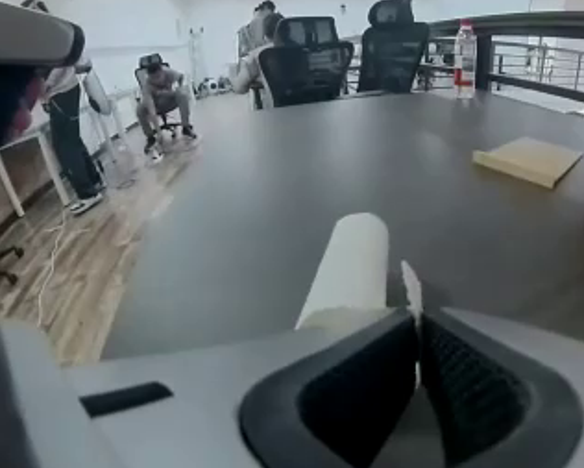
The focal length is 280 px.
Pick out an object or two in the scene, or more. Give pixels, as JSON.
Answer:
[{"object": "paper roll", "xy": [346, 274]}]

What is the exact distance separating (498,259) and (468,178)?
140mm

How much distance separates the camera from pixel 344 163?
36.8cm

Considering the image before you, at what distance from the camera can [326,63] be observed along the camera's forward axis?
137.3 centimetres

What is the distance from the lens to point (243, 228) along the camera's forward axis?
285 mm

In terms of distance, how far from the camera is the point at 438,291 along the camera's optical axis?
0.17 m

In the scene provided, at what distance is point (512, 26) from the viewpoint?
52.2 centimetres

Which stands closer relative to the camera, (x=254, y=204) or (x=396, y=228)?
(x=396, y=228)

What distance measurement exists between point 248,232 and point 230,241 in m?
0.02

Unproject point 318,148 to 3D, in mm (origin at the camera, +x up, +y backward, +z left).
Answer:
(132, -435, -37)

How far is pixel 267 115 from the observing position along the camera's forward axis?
70.0 centimetres

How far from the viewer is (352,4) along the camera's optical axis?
472.1 cm

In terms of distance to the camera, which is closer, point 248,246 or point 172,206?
point 248,246

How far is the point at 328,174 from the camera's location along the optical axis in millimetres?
347

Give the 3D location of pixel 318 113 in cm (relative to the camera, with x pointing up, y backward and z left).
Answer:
(28.6, -64.5, -5.1)

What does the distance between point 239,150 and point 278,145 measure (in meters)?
0.07

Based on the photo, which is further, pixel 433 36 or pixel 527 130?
pixel 433 36

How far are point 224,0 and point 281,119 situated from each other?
720.3 cm
